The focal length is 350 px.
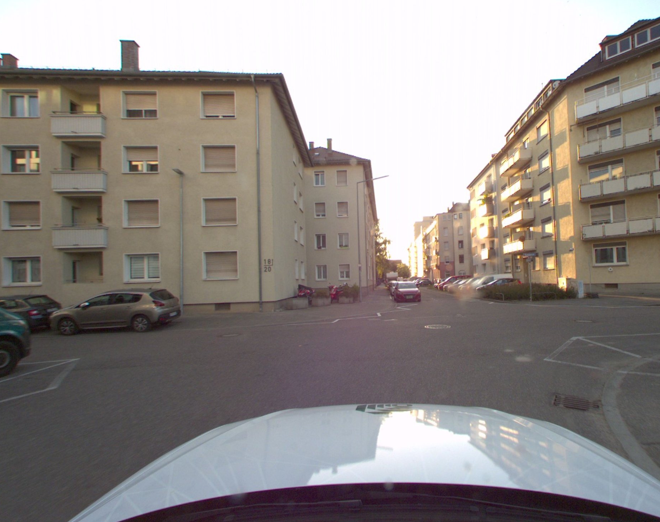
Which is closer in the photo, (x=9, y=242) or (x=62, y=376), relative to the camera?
(x=62, y=376)

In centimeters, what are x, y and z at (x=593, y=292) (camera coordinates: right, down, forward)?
(1878, 220, 2221)

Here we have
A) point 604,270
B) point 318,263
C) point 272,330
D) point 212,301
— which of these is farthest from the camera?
point 318,263

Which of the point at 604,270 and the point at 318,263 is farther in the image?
the point at 318,263

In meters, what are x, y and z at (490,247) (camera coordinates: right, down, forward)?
(21.06, -1.71, 42.82)

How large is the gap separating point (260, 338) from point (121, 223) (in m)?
13.1

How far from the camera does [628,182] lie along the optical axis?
20.0 m

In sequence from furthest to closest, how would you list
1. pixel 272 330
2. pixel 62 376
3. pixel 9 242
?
pixel 9 242 > pixel 272 330 > pixel 62 376

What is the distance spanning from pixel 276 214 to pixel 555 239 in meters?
22.3

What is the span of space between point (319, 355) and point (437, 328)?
4.44 m

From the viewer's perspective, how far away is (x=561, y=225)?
25161 mm

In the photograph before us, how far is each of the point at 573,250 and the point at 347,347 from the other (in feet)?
78.2

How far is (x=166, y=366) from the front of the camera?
22.7 feet

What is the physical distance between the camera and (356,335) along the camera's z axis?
380 inches

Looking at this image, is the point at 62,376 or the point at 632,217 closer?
the point at 62,376

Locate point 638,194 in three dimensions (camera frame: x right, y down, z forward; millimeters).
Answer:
(20366, -4414, 20326)

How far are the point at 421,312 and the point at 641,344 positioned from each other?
1050cm

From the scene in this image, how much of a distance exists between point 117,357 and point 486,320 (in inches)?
410

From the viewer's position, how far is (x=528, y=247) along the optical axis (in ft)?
97.2

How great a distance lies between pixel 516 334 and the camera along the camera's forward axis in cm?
830

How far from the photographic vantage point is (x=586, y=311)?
12913mm

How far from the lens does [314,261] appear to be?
35.2m

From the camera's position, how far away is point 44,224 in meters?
19.6
